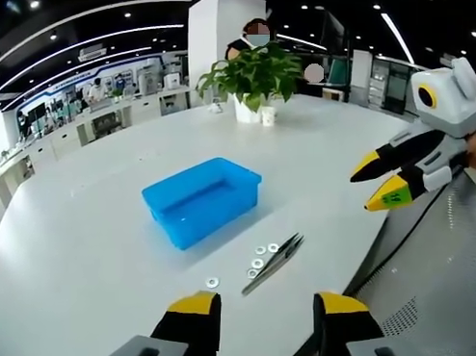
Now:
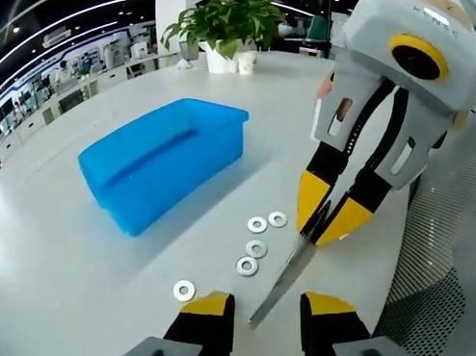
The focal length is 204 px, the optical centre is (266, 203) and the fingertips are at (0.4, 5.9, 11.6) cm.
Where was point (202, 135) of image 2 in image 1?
[230, 188]
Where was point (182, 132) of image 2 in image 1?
[216, 182]
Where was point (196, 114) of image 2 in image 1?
[226, 171]
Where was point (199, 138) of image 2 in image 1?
[228, 189]
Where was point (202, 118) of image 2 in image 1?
[230, 176]
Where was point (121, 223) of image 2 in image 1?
[174, 240]
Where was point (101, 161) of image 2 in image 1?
[160, 195]
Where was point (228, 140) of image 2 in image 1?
[248, 195]
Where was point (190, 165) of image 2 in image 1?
[222, 210]
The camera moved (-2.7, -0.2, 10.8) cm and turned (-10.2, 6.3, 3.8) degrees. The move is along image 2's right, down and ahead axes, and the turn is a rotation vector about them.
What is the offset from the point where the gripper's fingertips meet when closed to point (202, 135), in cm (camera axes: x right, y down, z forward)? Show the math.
Same point in image 1: (230, 188)
Lens distortion: too large to triangulate
Estimated depth ~ 16.6 cm
Right of the camera ~ -5.6 cm
Down from the camera ~ -6.0 cm
From the fingertips = (right, down, depth) - fingertips = (-5.6, -6.0, 16.6) - (0.4, 5.9, 11.6) = (-6.0, -11.9, 5.0) cm
Between the fingers? no
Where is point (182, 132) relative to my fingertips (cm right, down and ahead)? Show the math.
Same point in image 1: (216, 182)
Lens distortion: too large to triangulate
Estimated depth ~ 25.8 cm
Right of the camera ~ -11.8 cm
Down from the camera ~ -10.1 cm
From the fingertips = (right, down, depth) - fingertips = (-11.8, -10.1, 25.8) - (0.4, 5.9, 11.6) = (-12.2, -16.0, 14.2) cm
Between the fingers? no
